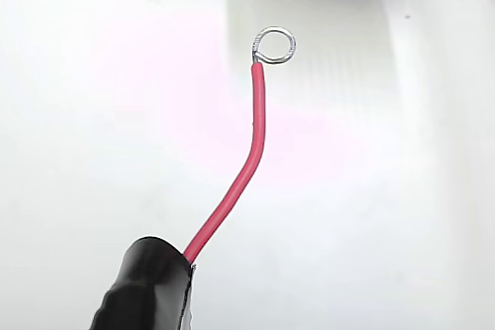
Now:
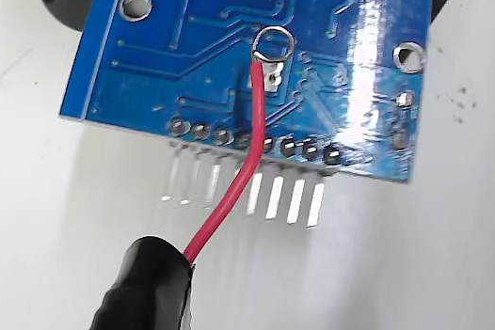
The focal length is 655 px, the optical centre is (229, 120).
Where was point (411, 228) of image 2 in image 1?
[448, 48]
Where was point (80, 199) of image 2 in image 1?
[234, 58]
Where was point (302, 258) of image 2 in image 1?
[389, 70]
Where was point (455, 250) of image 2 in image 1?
[479, 58]
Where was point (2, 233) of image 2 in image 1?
[179, 90]
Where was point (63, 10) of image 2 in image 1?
out of view
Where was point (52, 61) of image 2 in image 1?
out of view
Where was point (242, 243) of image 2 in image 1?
[350, 67]
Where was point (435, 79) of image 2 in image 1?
out of view
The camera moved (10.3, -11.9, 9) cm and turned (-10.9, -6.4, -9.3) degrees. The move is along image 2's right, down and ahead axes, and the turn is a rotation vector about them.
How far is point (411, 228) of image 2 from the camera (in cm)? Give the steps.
In image 1: (448, 48)
Lens distortion: too large to triangulate
Estimated depth ≈ 22.4 cm
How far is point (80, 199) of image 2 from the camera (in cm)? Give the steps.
In image 1: (234, 58)
Lens distortion: too large to triangulate
Estimated depth ≈ 22.8 cm
